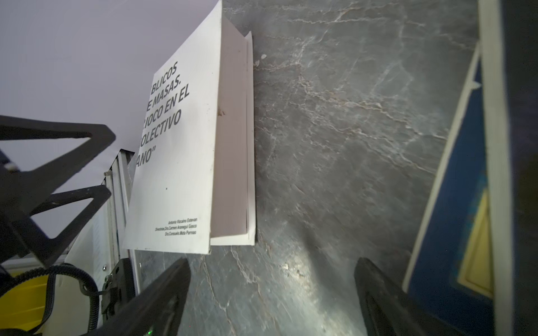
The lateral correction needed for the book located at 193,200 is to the left.
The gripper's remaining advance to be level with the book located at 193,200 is fifty-seven millimetres.
